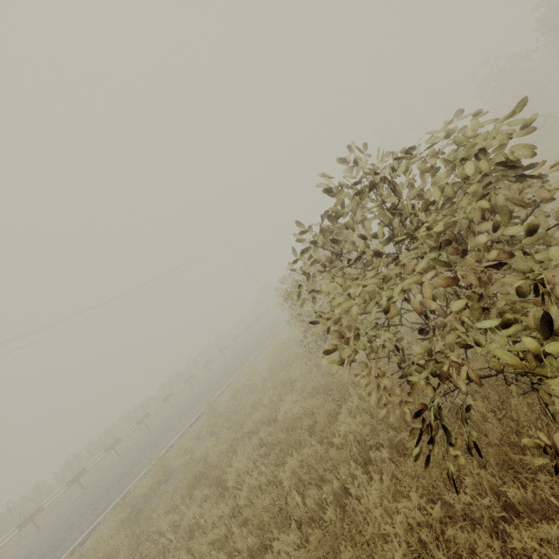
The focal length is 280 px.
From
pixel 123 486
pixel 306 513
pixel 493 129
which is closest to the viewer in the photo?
pixel 493 129

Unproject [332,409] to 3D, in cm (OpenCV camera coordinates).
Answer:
(102, 251, 541)

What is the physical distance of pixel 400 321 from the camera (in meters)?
3.55

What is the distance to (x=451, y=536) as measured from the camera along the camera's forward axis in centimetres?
267

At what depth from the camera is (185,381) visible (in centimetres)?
2088

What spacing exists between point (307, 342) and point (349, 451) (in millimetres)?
4815

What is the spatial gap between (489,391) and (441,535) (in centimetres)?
183

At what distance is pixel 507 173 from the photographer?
2.49 metres

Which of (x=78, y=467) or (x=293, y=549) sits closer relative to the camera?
(x=293, y=549)

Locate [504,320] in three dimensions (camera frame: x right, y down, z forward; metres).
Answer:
(1.46, 0.27, 1.81)

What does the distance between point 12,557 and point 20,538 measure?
354cm

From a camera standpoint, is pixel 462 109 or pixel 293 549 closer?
pixel 462 109

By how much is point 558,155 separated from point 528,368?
51.0 feet

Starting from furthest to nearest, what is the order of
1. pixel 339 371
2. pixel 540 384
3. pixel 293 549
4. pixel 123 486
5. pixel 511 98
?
pixel 511 98, pixel 123 486, pixel 339 371, pixel 293 549, pixel 540 384

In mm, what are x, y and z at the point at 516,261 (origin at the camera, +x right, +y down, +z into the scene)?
(1901, -144, 2240)

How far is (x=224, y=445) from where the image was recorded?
708cm

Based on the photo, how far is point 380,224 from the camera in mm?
3361

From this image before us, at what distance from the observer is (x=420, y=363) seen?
7.52ft

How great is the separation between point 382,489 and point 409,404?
1137 mm

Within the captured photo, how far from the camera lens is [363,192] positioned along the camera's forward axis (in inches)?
119

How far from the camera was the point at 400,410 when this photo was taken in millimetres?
4113

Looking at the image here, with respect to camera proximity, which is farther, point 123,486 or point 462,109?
point 123,486
